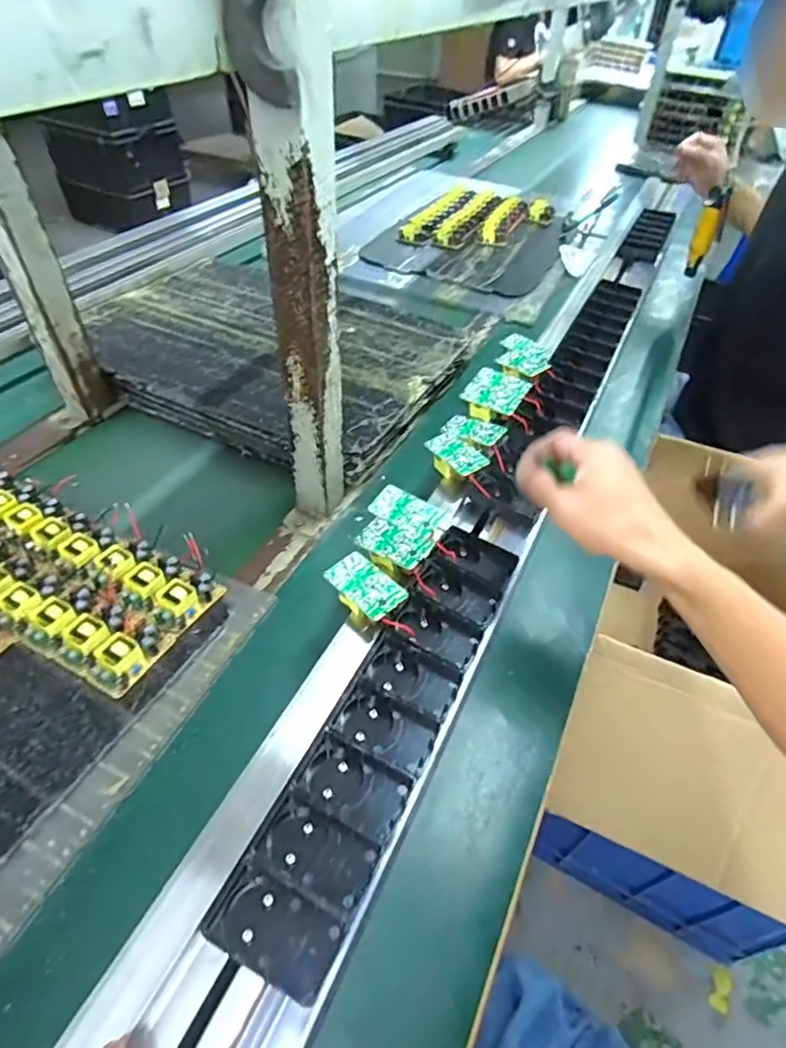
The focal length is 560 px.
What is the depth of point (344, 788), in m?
0.361
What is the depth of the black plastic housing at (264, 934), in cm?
31.5
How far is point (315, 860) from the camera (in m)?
0.333
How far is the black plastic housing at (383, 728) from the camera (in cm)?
39.4
